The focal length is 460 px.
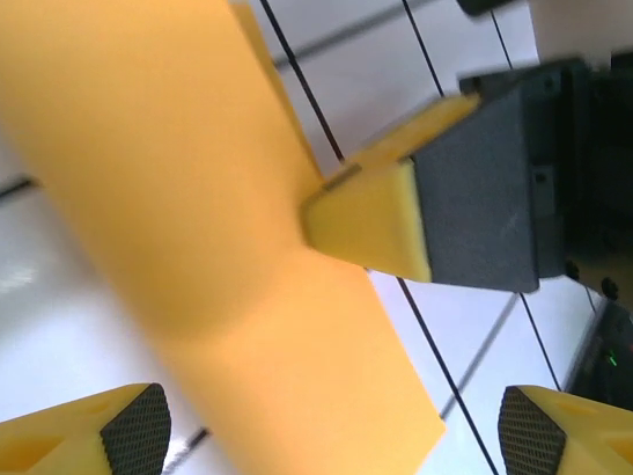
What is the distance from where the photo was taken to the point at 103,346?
0.472ft

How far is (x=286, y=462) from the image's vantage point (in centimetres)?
14.6

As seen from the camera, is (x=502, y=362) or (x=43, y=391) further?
(x=502, y=362)

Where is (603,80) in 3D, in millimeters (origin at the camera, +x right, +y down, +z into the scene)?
(79, -43, 122)

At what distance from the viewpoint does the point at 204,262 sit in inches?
5.15

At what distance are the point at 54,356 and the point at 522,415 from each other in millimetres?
126

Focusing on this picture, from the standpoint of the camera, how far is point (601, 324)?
0.399m

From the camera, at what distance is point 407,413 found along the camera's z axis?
0.166 meters

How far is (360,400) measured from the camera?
0.155 metres

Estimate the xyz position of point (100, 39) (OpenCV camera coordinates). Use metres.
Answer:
(-0.054, -0.049, 0.115)

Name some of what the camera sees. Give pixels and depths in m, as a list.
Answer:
- paper [179,178]: 0.126 m

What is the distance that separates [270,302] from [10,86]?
3.46 inches

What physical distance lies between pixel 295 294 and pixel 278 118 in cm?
5.5

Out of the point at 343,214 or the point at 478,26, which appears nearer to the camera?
the point at 343,214

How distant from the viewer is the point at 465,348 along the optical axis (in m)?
0.269

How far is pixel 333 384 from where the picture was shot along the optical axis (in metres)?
0.150

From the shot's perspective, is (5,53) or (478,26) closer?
(5,53)

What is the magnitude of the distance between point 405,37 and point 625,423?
235 millimetres
